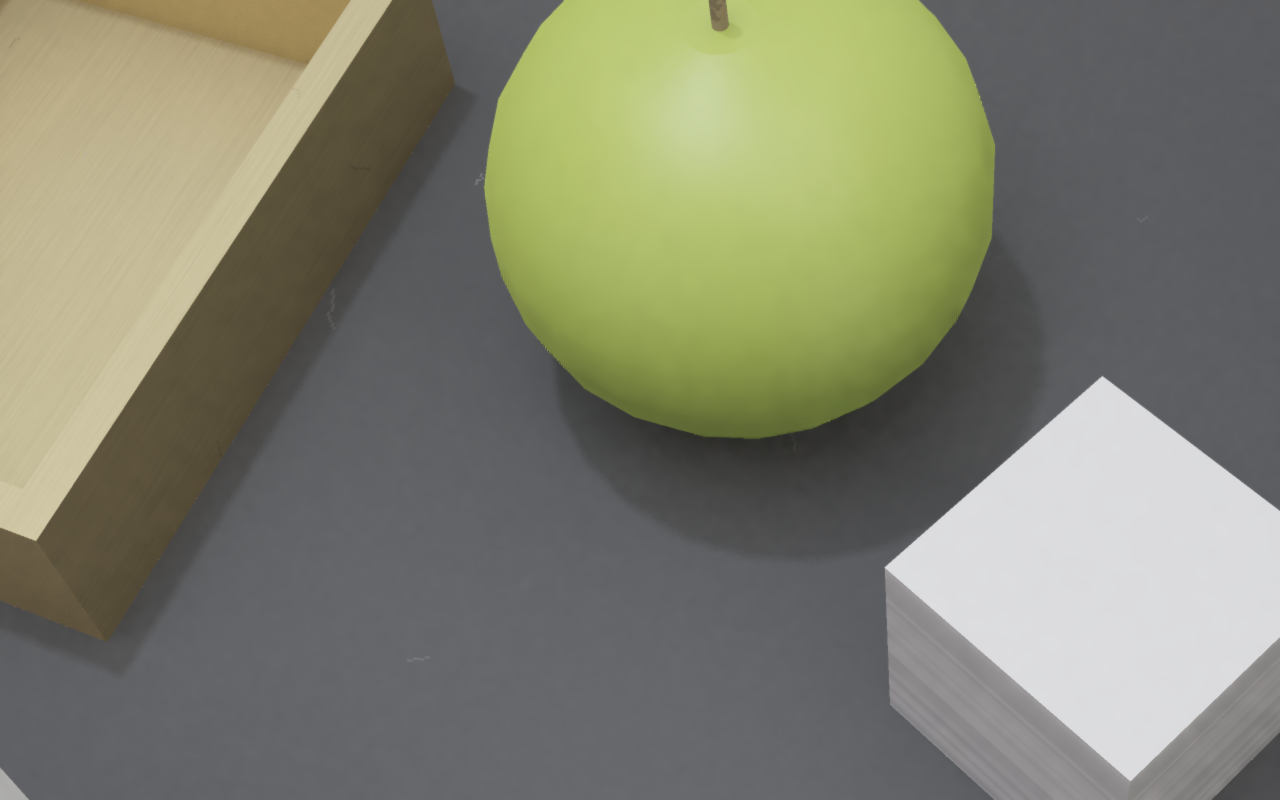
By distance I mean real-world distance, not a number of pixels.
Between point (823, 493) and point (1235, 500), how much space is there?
0.08 m

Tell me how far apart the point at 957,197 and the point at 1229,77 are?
99 millimetres

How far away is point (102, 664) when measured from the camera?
13.61 inches

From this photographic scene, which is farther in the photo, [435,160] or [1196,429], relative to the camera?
[435,160]

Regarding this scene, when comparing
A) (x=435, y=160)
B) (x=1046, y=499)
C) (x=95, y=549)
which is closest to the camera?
(x=1046, y=499)

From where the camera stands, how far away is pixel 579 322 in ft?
1.04

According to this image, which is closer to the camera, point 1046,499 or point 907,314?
point 1046,499

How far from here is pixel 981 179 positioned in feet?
1.05

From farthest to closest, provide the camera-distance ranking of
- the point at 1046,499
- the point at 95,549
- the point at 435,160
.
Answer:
the point at 435,160
the point at 95,549
the point at 1046,499

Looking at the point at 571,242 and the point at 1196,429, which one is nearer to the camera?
the point at 571,242

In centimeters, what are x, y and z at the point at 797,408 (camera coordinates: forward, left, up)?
(32.0, -2.3, -0.1)

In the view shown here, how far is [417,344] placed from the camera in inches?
14.70

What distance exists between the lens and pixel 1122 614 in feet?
0.93

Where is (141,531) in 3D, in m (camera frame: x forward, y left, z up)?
(0.347, 0.081, -0.021)

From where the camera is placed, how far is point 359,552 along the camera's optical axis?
0.35 meters

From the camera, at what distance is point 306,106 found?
362 millimetres

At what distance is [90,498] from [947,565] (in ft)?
0.43

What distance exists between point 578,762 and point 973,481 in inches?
3.08

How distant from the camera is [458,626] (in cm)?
34.2

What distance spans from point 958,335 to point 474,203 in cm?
9.1

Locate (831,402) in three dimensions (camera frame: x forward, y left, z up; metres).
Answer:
(0.322, -0.029, 0.000)

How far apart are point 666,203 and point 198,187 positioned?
127mm

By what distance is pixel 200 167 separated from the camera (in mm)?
397
